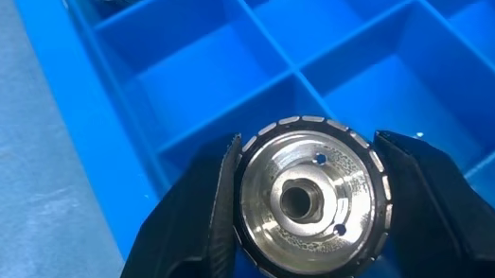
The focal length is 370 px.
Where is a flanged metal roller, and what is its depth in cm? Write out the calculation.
Position in the image: (313, 208)
Edge pixels: (236, 203), (390, 203)
Size in the image = 390 - 236 = 154 px
Actual size ≈ 3.7 cm
Distance from the camera = focal length · actual size / size in the image = 370 · 3.7 / 154 = 8.9 cm
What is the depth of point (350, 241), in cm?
8.5
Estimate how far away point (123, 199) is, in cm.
9.6
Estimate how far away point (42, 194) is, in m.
0.157
